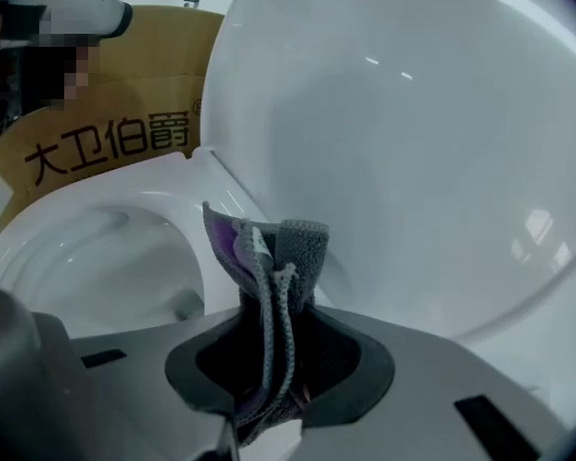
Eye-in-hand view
nearest pick (the white toilet seat at (170, 184), point (314, 121))	Point (314, 121).
direct distance the white toilet seat at (170, 184)–point (392, 91)	0.253 meters.
3D dist point (236, 176) to point (314, 121)	0.117 meters.
point (322, 177) depth value	0.117 meters.
closest between point (392, 91) and point (252, 94)	Point (392, 91).
